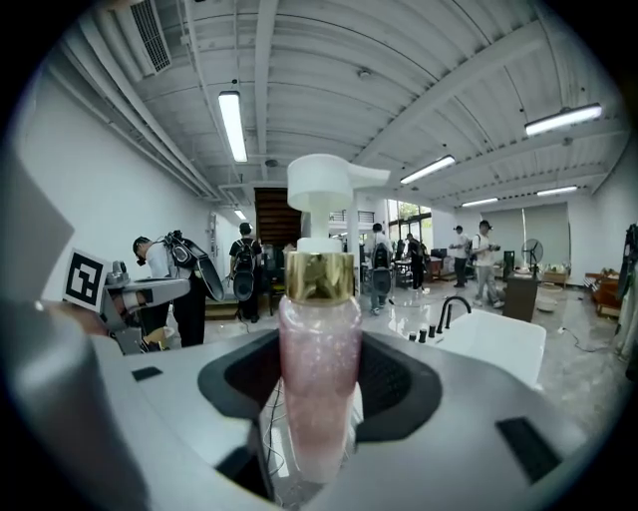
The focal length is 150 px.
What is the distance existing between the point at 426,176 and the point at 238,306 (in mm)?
5178

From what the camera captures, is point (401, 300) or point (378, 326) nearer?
point (378, 326)

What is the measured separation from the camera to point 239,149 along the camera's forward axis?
1602 millimetres

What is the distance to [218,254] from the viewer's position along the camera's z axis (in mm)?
4134

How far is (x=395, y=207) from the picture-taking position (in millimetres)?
5163

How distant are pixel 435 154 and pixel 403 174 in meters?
0.973

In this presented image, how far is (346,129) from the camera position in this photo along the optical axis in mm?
1808

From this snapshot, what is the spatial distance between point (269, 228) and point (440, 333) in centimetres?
448.7

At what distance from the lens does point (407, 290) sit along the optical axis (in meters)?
3.820

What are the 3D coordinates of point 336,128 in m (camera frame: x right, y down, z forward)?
(0.225, -1.876, 1.795)

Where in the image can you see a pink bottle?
(319,368)

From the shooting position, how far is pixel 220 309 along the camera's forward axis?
2.561 metres

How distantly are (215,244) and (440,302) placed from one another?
593.2 centimetres

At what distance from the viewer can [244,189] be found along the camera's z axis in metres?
3.122

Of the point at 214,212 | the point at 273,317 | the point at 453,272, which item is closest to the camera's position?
the point at 273,317

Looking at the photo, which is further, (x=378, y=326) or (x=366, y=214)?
(x=366, y=214)

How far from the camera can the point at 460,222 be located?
430.6 cm

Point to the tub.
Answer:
(494, 344)

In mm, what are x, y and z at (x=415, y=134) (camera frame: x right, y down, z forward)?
(1457, -1901, 1717)
